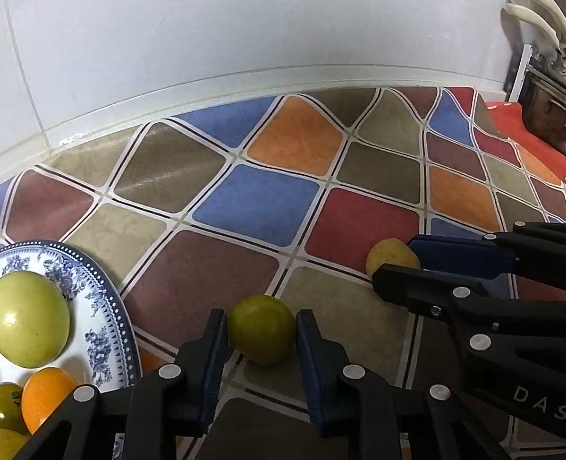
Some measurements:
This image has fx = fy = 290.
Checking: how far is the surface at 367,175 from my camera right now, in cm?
In this image, the depth of the surface at 367,175 is roughly 21.9 cm.
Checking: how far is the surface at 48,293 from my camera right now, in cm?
In this image, the depth of the surface at 48,293 is roughly 10.0 cm.
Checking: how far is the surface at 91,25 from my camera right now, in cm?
In this image, the depth of the surface at 91,25 is roughly 13.0 cm.
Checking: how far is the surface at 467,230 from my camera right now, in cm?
In this image, the depth of the surface at 467,230 is roughly 18.3 cm.
